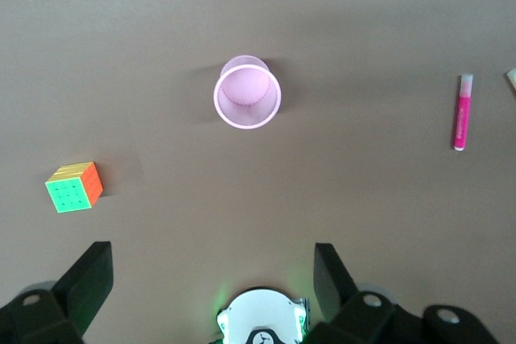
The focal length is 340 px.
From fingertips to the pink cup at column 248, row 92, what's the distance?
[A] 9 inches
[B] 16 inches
[B] 16 inches
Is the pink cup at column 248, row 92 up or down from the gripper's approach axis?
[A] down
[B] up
[B] up
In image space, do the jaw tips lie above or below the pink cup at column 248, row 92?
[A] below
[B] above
[A] below
